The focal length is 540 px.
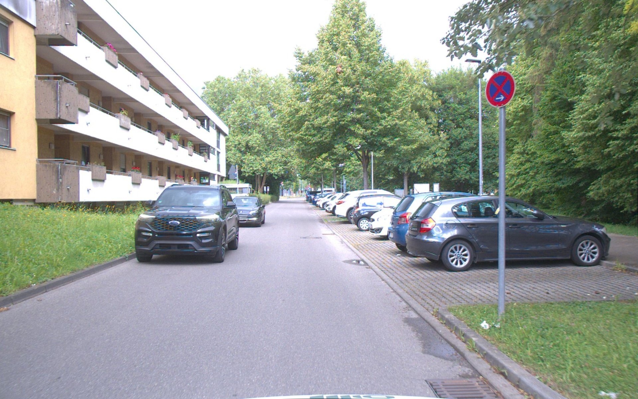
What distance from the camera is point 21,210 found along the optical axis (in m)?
15.5

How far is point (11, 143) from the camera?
1694 centimetres

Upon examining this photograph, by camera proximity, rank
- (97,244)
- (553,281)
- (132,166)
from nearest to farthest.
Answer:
(553,281) → (97,244) → (132,166)

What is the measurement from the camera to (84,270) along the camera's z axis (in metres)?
10.2

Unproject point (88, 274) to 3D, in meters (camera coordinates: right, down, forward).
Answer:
(-4.40, 1.40, 10.02)

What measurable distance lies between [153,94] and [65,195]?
653 inches

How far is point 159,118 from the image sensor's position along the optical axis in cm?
3696

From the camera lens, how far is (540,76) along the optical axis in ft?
97.6

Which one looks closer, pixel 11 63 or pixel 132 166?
pixel 11 63

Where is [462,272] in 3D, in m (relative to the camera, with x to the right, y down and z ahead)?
(2.68, 1.40, 10.38)

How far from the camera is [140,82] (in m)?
31.1

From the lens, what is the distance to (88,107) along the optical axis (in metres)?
23.0

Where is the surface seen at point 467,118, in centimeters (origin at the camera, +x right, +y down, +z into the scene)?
(1718, -894, 6438)

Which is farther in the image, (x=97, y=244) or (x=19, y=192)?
(x=19, y=192)

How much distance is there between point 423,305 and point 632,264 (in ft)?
16.9

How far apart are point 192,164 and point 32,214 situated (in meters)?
31.8

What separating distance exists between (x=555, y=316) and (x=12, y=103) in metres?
16.8

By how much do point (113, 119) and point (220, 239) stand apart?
55.8ft

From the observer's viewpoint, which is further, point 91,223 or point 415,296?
point 91,223

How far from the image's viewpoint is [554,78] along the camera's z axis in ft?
85.9

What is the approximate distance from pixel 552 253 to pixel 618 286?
2153 mm

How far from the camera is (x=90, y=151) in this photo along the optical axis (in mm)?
27352

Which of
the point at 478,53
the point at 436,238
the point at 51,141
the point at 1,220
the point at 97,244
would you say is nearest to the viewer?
the point at 478,53
